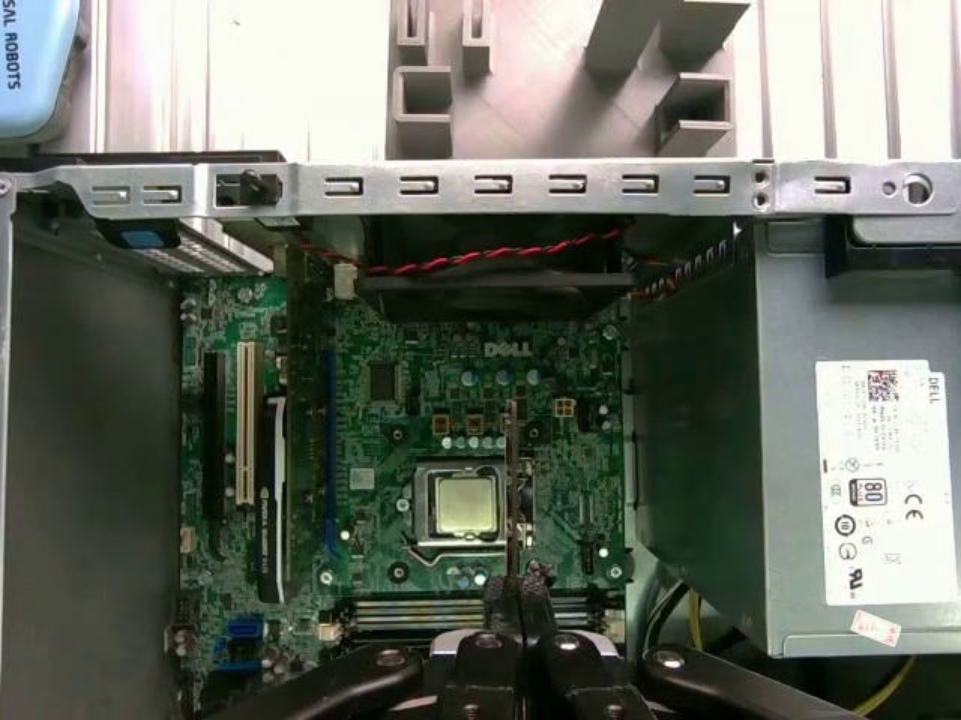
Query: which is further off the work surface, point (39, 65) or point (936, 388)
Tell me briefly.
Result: Point (936, 388) is higher.
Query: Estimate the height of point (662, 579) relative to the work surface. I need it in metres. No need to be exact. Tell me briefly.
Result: It's 0.00 metres up.
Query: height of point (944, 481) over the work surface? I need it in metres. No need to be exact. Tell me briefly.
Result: Its height is 0.15 metres.
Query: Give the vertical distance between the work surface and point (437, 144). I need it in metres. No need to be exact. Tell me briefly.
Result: Its height is 0.02 metres.
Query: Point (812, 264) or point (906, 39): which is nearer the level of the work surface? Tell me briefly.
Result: Point (906, 39) is lower.
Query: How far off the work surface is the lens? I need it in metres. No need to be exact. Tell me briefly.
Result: It's 0.34 metres up.
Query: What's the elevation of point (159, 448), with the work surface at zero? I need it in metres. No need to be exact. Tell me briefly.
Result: It's 0.03 metres up.
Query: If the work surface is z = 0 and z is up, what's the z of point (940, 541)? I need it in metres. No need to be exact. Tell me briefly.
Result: It's 0.15 metres up.
